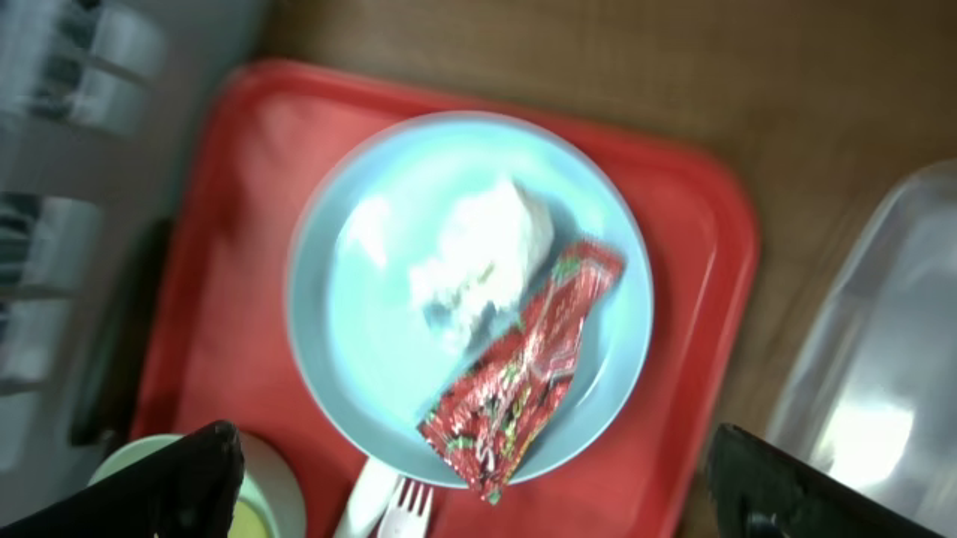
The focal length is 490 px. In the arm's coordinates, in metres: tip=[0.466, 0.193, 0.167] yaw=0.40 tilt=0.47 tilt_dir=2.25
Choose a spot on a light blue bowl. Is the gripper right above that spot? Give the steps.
Light blue bowl: at (377, 368)
Where the gripper would land: (515, 346)
Error right in the picture ≈ -0.076 m
Error up in the picture ≈ -0.017 m
Picture right, in the arm's axes = (cos(yaw), sin(yaw)) = (cos(0.40), sin(0.40)) = (0.921, 0.389)
Picture up, in the arm's axes = (-sin(yaw), cos(yaw)) = (-0.389, 0.921)
Move = error right × picture right + error up × picture up = -0.076 × (0.921, 0.389) + (-0.017) × (-0.389, 0.921) = (-0.063, -0.045) m
Goal = tip + move = (0.466, 0.193) + (-0.063, -0.045) = (0.403, 0.148) m
Distance to move = √((-0.063)² + (-0.045)²) = 0.077 m
Lined up (within 0.02 m)? 0.077 ≥ 0.02, so no
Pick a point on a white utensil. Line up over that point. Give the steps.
White utensil: at (374, 487)
Where the gripper would land: (515, 346)
Error right in the picture ≈ -0.077 m
Error up in the picture ≈ -0.082 m
Picture right, in the arm's axes = (cos(yaw), sin(yaw)) = (cos(0.40), sin(0.40)) = (0.921, 0.389)
Picture up, in the arm's axes = (-sin(yaw), cos(yaw)) = (-0.389, 0.921)
Move = error right × picture right + error up × picture up = -0.077 × (0.921, 0.389) + (-0.082) × (-0.389, 0.921) = (-0.039, -0.105) m
Goal = tip + move = (0.466, 0.193) + (-0.039, -0.105) = (0.427, 0.088) m
Distance to move = √((-0.039)² + (-0.105)²) = 0.112 m
Already lined up (within 0.02 m)? 0.112 ≥ 0.02, so no
